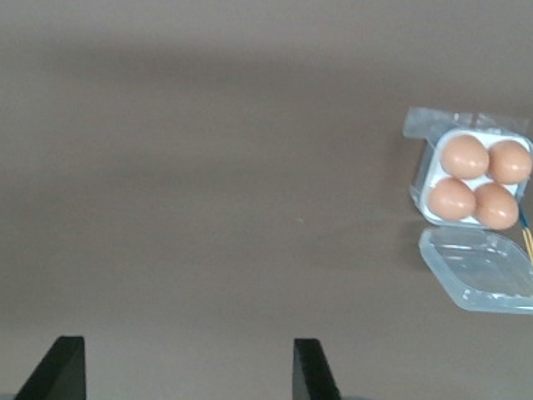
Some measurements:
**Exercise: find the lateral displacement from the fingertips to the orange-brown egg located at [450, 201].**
22.5 cm right, roughly.

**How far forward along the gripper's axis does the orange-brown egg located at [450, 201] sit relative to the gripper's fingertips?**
The orange-brown egg located at [450, 201]: 36.2 cm.

